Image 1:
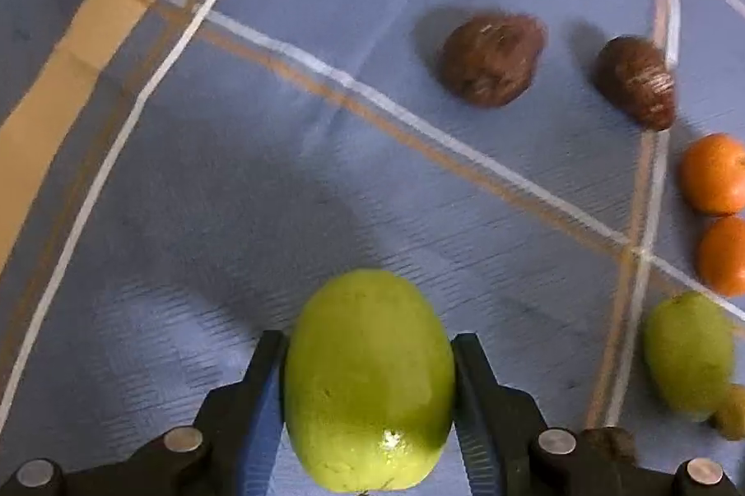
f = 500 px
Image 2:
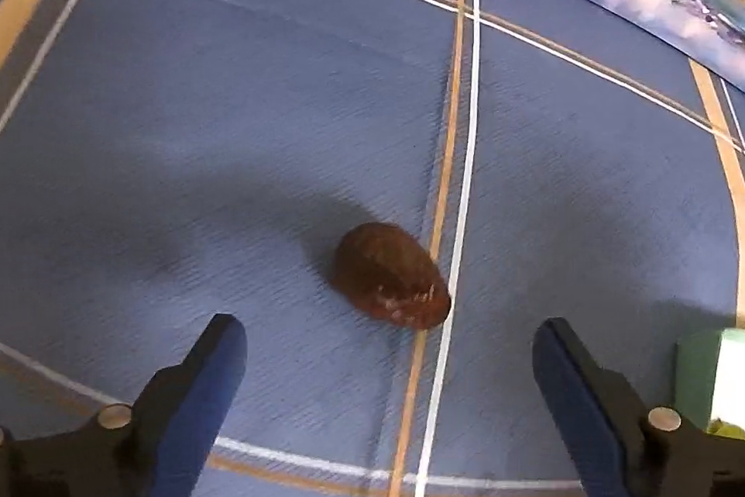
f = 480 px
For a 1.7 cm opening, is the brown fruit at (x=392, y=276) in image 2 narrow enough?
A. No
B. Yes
A.
